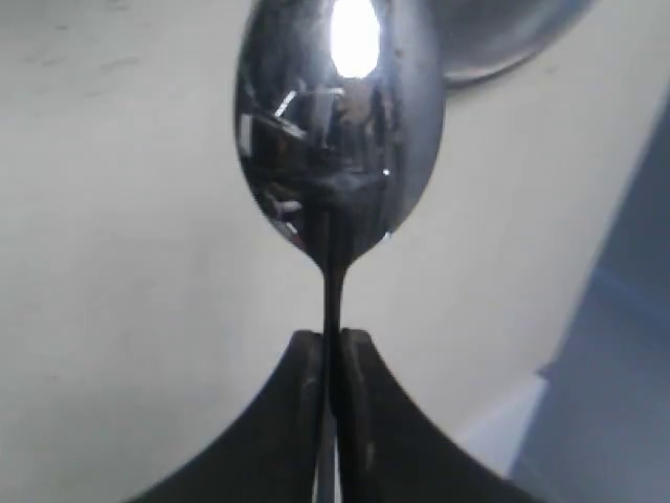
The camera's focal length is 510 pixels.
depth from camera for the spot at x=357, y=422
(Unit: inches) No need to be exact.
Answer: Around 3 in.
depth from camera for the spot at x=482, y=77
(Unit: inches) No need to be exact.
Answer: Around 11 in.
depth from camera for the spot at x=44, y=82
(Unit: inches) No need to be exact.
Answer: Around 7 in.
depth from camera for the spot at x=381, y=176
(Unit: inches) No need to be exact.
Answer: Around 4 in.
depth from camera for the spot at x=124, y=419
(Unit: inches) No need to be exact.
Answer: Around 11 in.
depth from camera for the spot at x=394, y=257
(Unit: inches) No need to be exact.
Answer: Around 13 in.
